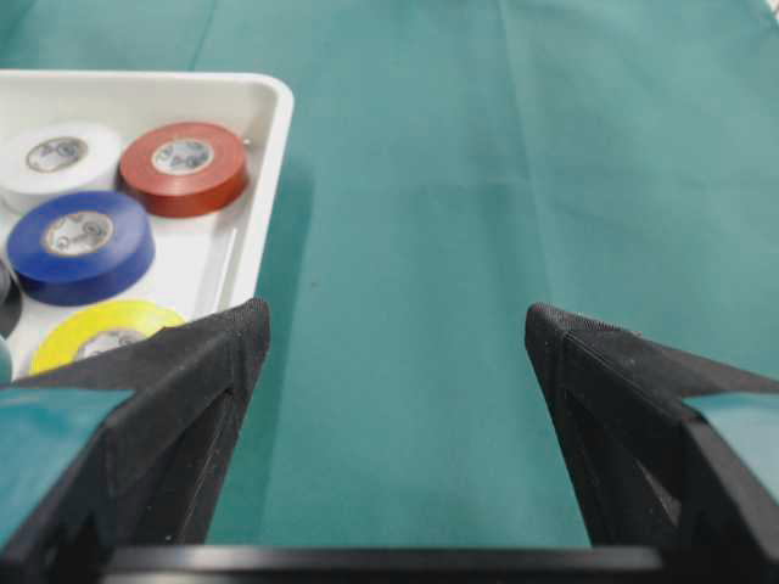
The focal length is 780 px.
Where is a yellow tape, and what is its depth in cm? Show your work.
Location: (141, 316)
Endpoints: (39, 348), (160, 308)
Apparent size = √((160 - 39)² + (348 - 308)²) = 127 px
True size ≈ 5.9 cm
Depth = focal length × true size / apparent size = 780 × 5.9 / 127 = 36.2 cm
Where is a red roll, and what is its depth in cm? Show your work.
Location: (185, 169)
Endpoints: (126, 181), (245, 157)
Apparent size = √((245 - 126)² + (181 - 157)²) = 121 px
True size ≈ 7.2 cm
Depth = focal length × true size / apparent size = 780 × 7.2 / 121 = 46.4 cm
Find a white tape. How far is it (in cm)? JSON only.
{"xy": [61, 158], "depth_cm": 48.6}
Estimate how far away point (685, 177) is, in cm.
49.5
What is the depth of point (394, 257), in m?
0.441
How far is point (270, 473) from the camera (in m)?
0.342
